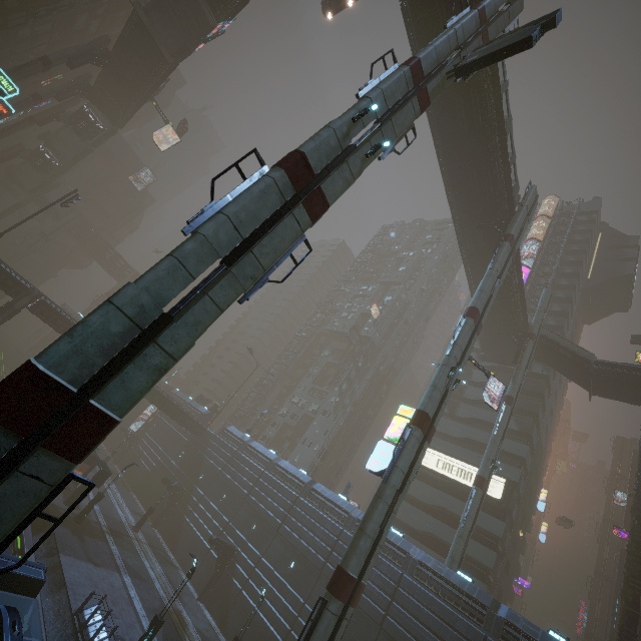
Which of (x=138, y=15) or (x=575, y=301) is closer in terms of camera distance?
(x=138, y=15)

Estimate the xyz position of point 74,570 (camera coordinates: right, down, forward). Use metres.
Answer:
(-16.28, 16.54, 21.22)

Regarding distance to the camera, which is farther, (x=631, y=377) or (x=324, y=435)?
(x=324, y=435)

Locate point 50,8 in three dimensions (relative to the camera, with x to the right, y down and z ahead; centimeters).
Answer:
(-3227, -3729, 3831)

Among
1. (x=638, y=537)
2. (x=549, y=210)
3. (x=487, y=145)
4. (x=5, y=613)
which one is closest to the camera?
(x=5, y=613)

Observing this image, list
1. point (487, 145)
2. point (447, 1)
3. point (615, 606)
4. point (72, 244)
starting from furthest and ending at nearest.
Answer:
point (72, 244), point (615, 606), point (487, 145), point (447, 1)

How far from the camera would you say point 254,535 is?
105 ft

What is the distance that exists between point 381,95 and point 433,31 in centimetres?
1745

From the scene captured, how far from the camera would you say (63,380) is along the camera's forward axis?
6551 millimetres

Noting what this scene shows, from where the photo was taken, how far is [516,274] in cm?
3466

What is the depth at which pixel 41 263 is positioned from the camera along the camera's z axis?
249ft

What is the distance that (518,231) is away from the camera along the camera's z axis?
27.9 meters

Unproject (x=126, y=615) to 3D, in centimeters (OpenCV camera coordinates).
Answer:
(-1259, 1917, 2083)

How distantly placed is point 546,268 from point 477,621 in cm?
5241

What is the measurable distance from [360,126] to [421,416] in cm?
1525

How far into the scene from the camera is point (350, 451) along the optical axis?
193 feet

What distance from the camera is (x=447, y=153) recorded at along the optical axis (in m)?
29.2

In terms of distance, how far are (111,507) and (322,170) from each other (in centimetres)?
4136

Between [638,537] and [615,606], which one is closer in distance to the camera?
[638,537]

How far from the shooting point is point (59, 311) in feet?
109

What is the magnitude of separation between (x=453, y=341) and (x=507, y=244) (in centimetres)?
1122

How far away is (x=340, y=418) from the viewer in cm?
5562

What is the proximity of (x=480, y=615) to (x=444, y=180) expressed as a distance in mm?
35201
